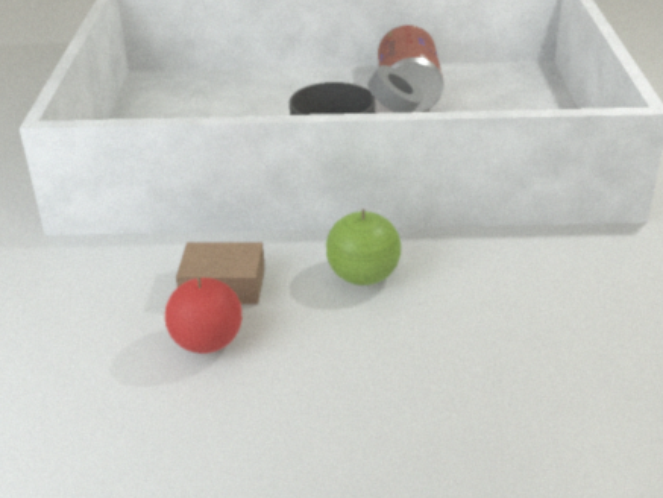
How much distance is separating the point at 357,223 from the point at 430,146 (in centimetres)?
11.4

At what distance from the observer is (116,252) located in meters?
0.89

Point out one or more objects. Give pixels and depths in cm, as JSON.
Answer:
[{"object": "box", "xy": [225, 266], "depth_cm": 81.4}, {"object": "can", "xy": [414, 61], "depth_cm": 106.1}]

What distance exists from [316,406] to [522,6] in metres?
0.69

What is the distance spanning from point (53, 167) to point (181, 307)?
23.4 cm

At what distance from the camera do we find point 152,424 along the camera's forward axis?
2.307ft

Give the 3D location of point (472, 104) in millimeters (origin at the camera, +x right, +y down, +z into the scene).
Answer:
(174, -178, 1125)

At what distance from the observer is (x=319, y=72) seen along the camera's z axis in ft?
3.98

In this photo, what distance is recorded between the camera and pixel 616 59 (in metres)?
0.95

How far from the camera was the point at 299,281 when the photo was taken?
2.771ft

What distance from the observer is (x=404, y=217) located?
0.91 m

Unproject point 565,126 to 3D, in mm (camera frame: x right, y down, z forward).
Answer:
(216, -113, 847)

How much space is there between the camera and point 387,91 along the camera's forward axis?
93.2 cm

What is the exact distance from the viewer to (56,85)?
92.2 cm
